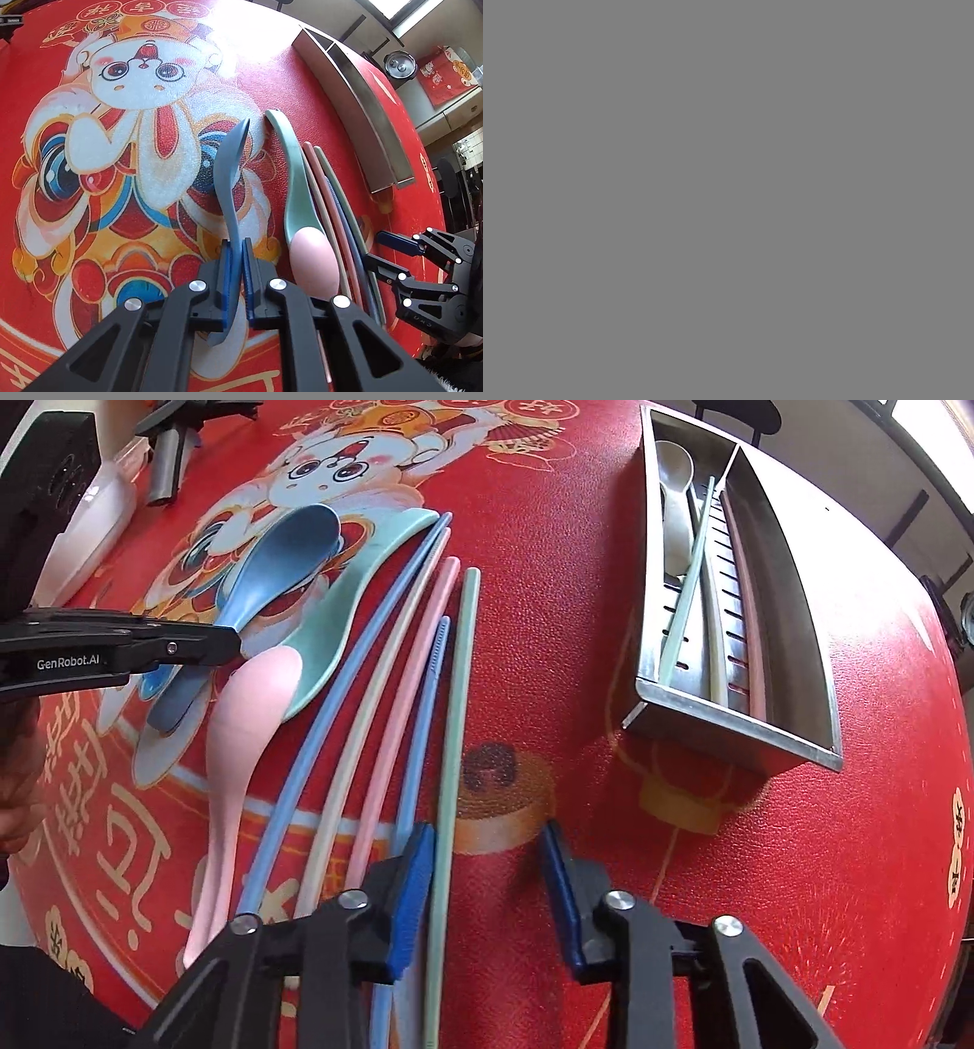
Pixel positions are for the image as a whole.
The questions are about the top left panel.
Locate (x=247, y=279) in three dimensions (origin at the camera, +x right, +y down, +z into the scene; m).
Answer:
(0.003, 0.036, 0.086)

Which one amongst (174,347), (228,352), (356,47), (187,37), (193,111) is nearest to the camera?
(174,347)

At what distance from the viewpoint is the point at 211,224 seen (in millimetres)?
133

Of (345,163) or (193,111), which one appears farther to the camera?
(345,163)

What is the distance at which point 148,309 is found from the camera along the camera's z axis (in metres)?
0.07

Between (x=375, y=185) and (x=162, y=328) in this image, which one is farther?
(x=375, y=185)

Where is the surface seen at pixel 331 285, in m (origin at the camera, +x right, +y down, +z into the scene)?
(0.062, 0.061, 0.121)

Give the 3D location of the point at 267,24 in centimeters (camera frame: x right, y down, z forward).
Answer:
(4.9, -30.9, 27.2)

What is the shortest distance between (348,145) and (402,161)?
0.10 m

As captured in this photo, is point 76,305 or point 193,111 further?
point 193,111

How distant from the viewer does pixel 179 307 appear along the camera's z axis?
62 mm

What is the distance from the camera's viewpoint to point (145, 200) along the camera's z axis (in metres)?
0.12

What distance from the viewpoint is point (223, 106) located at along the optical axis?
6.59 inches

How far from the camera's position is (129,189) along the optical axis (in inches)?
4.65

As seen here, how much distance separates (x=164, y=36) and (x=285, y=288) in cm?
26.7

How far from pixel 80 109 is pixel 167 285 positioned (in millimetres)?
149

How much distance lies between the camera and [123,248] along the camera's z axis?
0.11 m

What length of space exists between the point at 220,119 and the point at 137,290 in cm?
14.2

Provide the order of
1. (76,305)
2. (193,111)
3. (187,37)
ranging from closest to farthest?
(76,305) < (193,111) < (187,37)

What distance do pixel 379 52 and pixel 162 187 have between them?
188.4cm

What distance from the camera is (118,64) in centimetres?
13.9

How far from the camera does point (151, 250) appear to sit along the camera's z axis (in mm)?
113

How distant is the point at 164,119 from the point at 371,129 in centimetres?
21.6
